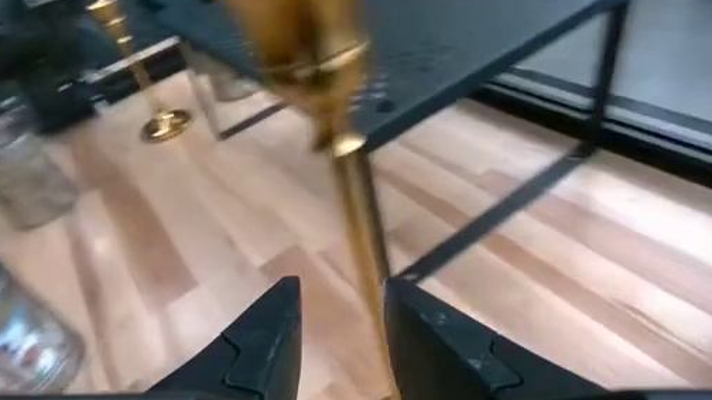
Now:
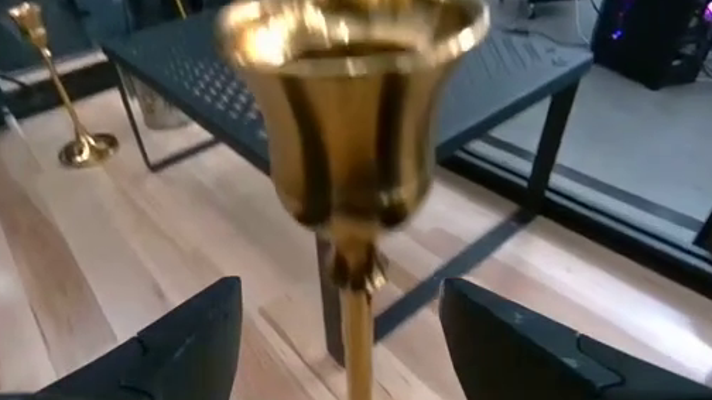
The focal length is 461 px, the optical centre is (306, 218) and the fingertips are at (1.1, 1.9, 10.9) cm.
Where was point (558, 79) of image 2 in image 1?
[601, 1]
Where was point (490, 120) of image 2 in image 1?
[517, 52]
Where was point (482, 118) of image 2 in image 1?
[509, 50]
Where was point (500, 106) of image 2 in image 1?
[530, 37]
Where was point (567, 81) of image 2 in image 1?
[612, 2]
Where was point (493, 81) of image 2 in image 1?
[529, 11]
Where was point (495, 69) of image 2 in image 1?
out of view
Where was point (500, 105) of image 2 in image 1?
[531, 36]
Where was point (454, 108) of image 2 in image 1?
[484, 43]
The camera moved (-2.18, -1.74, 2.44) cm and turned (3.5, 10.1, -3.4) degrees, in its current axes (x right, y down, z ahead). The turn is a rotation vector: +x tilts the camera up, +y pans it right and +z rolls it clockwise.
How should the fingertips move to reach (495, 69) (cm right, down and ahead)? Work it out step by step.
Match in image 1: out of view, so can't triangulate
Depth by eye ≈ 28.3 cm
Right of the camera = (x − centre x) × depth / focal length = (495 − 306) × 28.3 / 461 = 11.6 cm
Down from the camera = (y − centre y) × depth / focal length = (69 − 218) × 28.3 / 461 = -9.1 cm
Offset = (right, down, depth) − fingertips = (11.6, -9.1, 28.3) − (1.1, 1.9, 10.9) = (10.5, -11.0, 17.4) cm
Between the fingers? no
